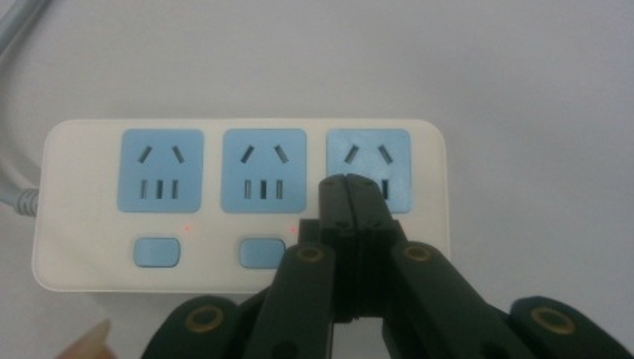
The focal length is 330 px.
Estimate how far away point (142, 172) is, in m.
0.131
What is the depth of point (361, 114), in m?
0.165
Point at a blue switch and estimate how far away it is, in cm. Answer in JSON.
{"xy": [157, 250], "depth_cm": 12.7}
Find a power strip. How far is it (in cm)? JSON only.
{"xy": [177, 198], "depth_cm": 13.0}
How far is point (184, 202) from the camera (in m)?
0.129
